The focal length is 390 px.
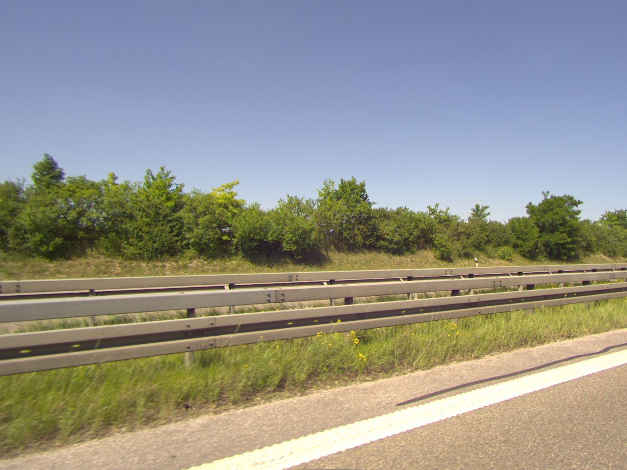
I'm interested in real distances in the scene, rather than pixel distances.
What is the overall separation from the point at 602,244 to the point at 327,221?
165 feet

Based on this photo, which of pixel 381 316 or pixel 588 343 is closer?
pixel 381 316

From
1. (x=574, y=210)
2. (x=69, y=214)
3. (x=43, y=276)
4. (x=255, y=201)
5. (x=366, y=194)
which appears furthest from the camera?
(x=574, y=210)

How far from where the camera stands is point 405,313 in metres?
5.09

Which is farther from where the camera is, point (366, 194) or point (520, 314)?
point (366, 194)

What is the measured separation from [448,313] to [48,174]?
1230 inches

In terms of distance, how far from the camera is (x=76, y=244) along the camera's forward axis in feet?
91.8

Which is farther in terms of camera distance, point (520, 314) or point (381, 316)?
point (520, 314)

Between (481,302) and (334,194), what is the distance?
34.5m

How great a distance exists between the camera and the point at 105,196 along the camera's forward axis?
28.3 m

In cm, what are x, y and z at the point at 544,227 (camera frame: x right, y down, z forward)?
(3183, -101, 5119)

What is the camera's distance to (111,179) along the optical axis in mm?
30965

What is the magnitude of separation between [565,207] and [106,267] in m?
56.1

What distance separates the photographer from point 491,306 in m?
5.88

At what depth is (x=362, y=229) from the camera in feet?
128

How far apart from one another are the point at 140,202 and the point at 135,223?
1698 millimetres

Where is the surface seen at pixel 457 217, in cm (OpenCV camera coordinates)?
(1857, -216, 4847)

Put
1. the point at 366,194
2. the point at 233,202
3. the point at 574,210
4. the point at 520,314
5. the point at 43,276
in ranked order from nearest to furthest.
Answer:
the point at 43,276 < the point at 520,314 < the point at 233,202 < the point at 366,194 < the point at 574,210

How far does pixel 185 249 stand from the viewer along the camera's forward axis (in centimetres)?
3030

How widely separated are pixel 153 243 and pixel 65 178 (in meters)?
7.40

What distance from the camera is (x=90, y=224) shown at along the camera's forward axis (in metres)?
30.1

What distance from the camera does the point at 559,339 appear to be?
221 inches

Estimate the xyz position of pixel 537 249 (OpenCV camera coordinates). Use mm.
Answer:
(30972, 1968, 51421)
